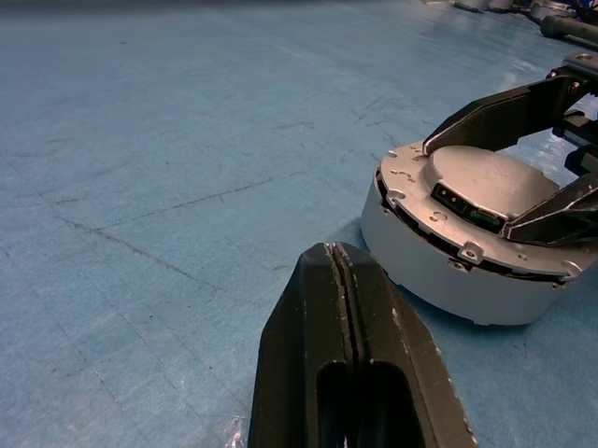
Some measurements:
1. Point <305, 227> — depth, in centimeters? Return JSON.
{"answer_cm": 17.8}
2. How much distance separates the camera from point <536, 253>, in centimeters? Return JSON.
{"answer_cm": 12.6}
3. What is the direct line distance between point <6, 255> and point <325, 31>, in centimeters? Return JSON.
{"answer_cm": 48.2}
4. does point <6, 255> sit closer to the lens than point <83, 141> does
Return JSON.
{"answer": true}
